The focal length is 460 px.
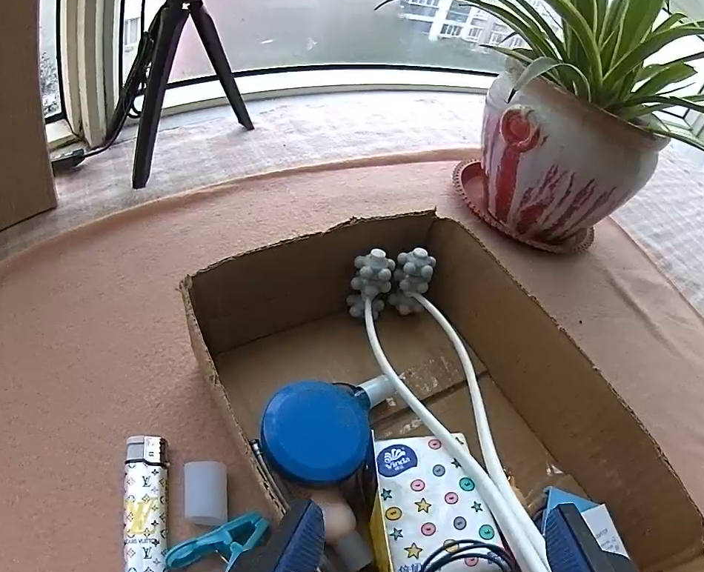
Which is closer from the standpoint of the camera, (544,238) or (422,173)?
(544,238)

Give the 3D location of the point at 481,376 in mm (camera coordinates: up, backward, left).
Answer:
(-56, -273, -81)

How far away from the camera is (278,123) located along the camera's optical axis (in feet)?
1.605

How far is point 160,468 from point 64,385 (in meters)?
0.090

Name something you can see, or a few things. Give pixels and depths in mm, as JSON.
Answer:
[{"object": "tissue pack", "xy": [433, 504], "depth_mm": 180}, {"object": "cardboard box", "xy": [611, 401], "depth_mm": 205}, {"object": "lighter", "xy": [145, 524], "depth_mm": 177}]

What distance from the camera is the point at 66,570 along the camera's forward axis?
160 millimetres

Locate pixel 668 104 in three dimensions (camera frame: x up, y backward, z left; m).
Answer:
(0.151, -0.261, -0.220)

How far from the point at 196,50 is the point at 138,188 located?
215mm

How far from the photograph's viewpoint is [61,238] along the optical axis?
0.310 metres

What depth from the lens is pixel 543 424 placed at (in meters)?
0.243

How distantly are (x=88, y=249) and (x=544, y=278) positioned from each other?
0.370 m

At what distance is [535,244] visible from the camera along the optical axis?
1.244ft

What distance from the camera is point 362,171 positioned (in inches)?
16.87

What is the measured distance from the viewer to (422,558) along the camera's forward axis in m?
0.160

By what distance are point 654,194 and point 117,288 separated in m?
0.716

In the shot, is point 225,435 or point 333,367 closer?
point 225,435

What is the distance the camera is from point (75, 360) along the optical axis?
24.4 centimetres

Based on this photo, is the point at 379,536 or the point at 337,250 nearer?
the point at 379,536
